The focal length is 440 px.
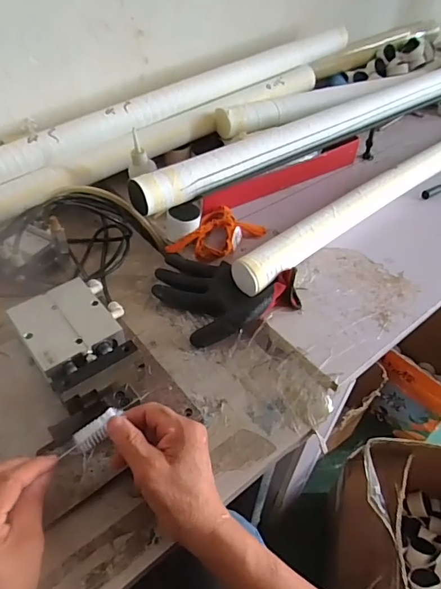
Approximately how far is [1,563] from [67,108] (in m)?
0.667

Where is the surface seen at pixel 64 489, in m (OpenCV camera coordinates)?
(-0.149, 0.186, 0.420)

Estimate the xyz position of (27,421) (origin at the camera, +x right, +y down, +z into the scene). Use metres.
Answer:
(-0.206, 0.136, 0.469)

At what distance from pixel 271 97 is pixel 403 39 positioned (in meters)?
0.551

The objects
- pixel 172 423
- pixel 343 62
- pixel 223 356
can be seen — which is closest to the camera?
pixel 172 423

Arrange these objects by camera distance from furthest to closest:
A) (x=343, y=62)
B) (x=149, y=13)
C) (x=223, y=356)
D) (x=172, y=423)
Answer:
1. (x=343, y=62)
2. (x=149, y=13)
3. (x=223, y=356)
4. (x=172, y=423)

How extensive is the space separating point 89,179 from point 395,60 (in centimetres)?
83.9

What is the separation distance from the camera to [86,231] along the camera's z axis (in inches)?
29.56

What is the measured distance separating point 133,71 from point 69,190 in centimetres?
32.7

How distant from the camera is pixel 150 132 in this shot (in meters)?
0.732

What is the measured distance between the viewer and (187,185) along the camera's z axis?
0.580 meters

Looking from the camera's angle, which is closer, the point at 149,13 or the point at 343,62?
the point at 149,13

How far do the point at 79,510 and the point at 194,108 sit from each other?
645mm

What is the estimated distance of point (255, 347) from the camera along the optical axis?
0.550m

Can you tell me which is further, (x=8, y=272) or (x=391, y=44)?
(x=391, y=44)

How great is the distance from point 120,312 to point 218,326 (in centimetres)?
12.6

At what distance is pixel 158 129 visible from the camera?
737mm

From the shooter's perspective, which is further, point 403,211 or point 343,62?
point 343,62

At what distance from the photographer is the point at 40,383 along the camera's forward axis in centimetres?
50.2

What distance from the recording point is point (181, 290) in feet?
1.965

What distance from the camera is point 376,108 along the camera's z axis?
74.9cm

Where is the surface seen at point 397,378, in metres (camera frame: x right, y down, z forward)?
(0.455, 0.216, 1.125)

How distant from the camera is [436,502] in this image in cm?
102.1
